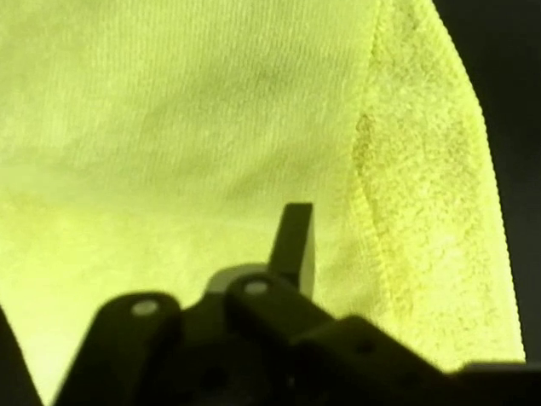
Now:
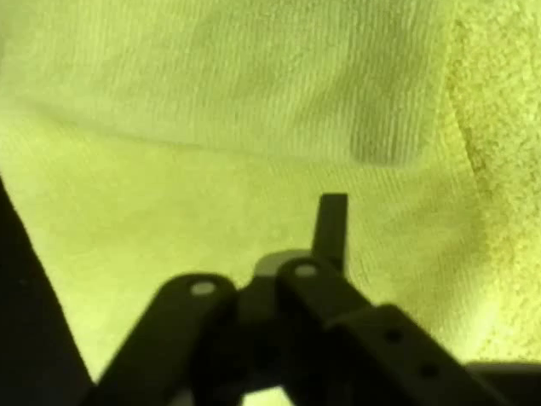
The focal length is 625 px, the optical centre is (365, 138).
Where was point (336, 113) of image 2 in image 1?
[263, 190]
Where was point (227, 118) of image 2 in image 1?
[171, 192]
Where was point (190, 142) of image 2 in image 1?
[139, 211]
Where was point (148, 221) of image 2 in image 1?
[102, 275]
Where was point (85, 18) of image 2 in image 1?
[50, 107]
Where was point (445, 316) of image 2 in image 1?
hidden
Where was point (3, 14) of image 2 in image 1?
out of view
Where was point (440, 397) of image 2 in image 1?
on the gripper
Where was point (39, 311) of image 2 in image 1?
out of view
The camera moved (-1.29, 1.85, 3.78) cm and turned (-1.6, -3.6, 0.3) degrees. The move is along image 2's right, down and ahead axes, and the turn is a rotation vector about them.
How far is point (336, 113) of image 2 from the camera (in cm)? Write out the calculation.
Match in image 1: (263, 190)
Lens distortion: small
Corrected for the turn = (263, 190) rotated by (1.6, 3.6, -0.3) degrees = (303, 173)
Disparity in y = 173 - 113 = 60 px
Pixels from centre = 173 - 138 = 35 px
Depth = (focal length · move down - pixels from centre · move ahead) / disparity = (625 · 1.85 - 35 · 3.78) / 60 = (1156.25 - 132.3) / 60 = 1023.95 / 60 = 17.1 cm
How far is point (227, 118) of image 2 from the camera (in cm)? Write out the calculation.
Match in image 1: (171, 192)
Lens distortion: small
Corrected for the turn = (171, 192) rotated by (1.6, 3.6, -0.3) degrees = (214, 175)
Disparity in y = 175 - 118 = 57 px
Pixels from centre = 175 - 138 = 37 px
Depth = (focal length · move down - pixels from centre · move ahead) / disparity = (625 · 1.85 - 37 · 3.78) / 57 = (1156.25 - 139.86) / 57 = 1016.39 / 57 = 17.8 cm
